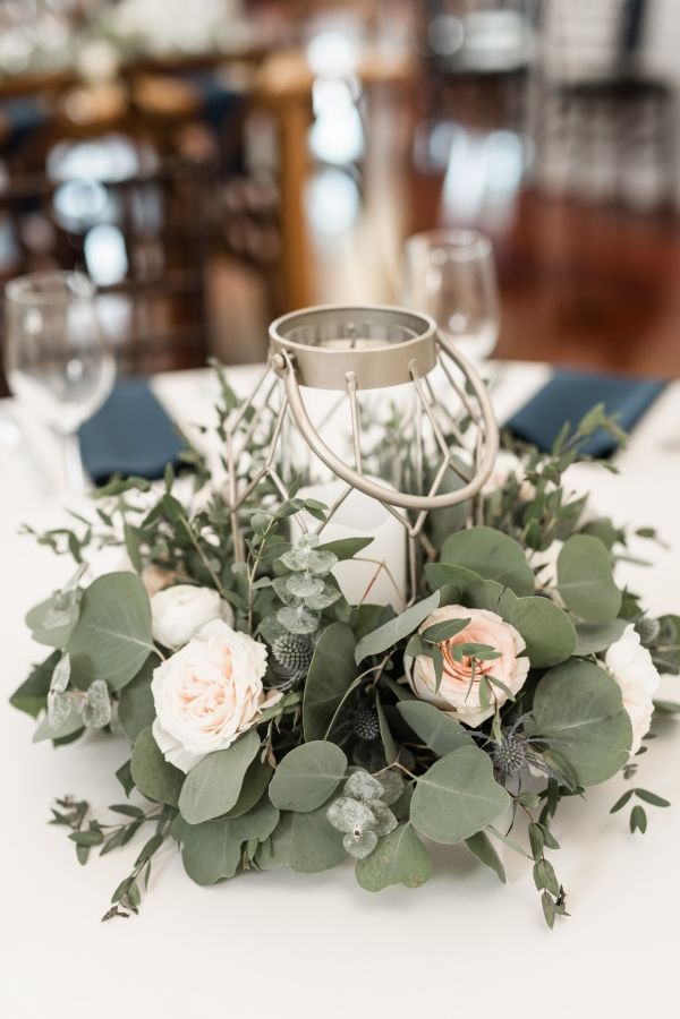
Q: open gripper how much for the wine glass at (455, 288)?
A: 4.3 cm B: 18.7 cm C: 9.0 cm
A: C
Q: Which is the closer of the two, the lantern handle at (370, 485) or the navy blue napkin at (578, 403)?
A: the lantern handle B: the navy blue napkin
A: A
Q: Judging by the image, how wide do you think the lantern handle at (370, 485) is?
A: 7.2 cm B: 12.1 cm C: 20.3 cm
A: B
